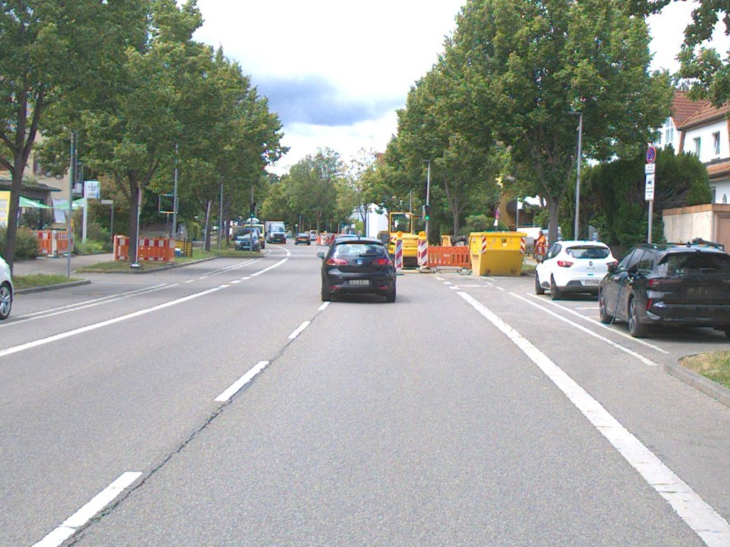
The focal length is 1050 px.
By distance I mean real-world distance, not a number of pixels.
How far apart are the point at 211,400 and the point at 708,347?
8.06 m

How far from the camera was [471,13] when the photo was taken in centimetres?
4029

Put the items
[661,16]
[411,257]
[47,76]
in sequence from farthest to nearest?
[411,257], [47,76], [661,16]

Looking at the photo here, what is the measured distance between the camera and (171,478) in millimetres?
6830

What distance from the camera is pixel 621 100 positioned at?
41.6 meters

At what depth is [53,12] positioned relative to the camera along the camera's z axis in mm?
25892

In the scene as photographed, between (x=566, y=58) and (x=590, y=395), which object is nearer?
(x=590, y=395)

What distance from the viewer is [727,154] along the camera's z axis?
48.2 m

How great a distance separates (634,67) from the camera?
39942 millimetres

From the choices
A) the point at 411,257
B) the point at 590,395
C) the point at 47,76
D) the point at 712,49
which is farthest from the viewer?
the point at 411,257

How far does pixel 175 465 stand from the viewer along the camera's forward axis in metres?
7.15

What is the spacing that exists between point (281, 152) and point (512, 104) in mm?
26365

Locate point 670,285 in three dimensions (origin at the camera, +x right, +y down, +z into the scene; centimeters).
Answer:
(464, 17, 1578)

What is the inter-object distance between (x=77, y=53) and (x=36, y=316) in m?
10.6

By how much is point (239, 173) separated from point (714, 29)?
5138 centimetres

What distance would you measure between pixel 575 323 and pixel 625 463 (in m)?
12.2

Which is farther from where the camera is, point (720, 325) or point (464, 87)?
point (464, 87)

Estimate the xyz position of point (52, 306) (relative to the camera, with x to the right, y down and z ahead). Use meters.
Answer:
(-6.61, 0.65, 22.93)

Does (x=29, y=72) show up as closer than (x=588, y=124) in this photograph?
Yes

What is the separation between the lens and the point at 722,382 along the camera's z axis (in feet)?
34.8

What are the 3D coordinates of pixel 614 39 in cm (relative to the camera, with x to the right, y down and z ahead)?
(937, -838, 3879)

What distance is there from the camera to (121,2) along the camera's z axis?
2761cm

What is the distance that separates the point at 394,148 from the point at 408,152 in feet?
8.55
